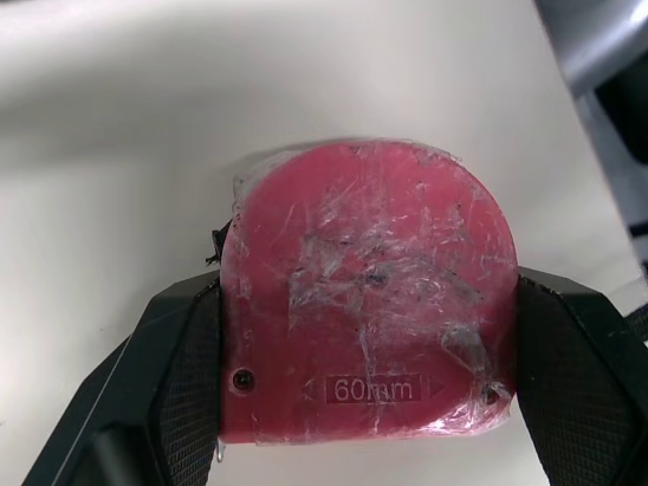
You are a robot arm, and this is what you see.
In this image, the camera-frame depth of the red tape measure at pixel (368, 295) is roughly 8.3 cm.
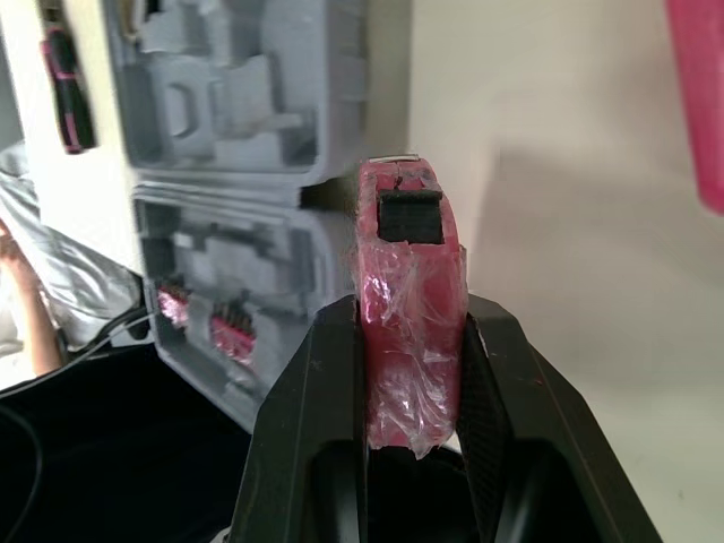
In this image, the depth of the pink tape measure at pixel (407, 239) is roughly 7.5 cm.
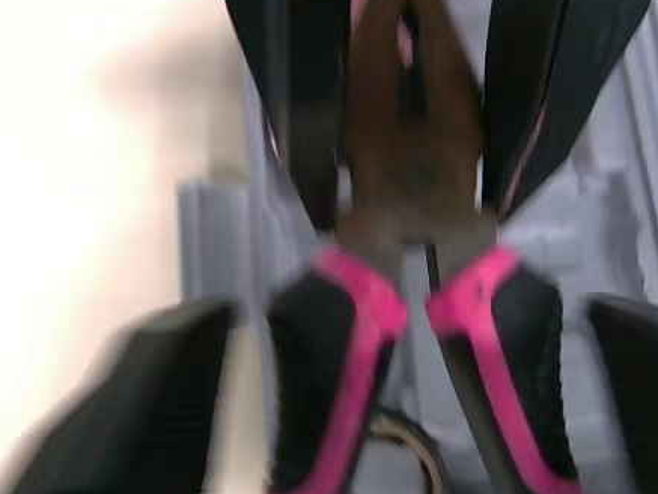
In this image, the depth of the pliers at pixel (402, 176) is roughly 9.8 cm.
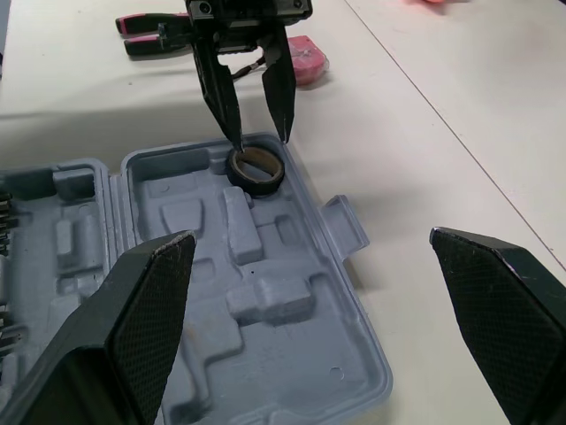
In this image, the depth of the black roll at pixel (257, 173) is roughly 26.1 cm.
